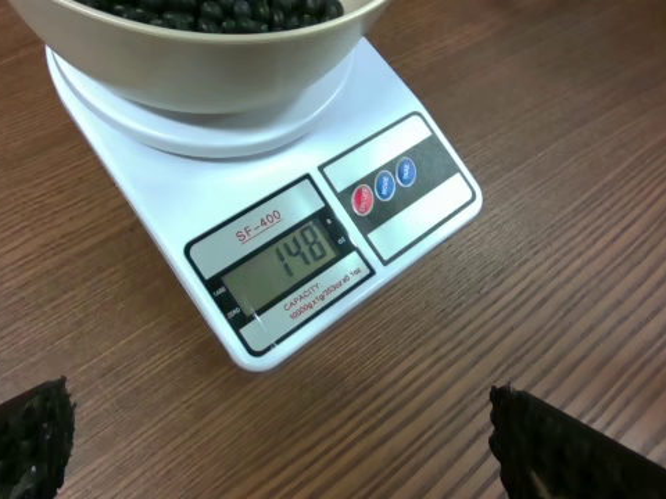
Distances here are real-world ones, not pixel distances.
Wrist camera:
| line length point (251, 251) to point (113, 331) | 0.07 meters |
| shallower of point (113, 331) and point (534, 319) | point (113, 331) |
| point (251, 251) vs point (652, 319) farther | point (652, 319) |
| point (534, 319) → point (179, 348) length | 0.18 meters |
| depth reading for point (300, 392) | 0.20 meters |
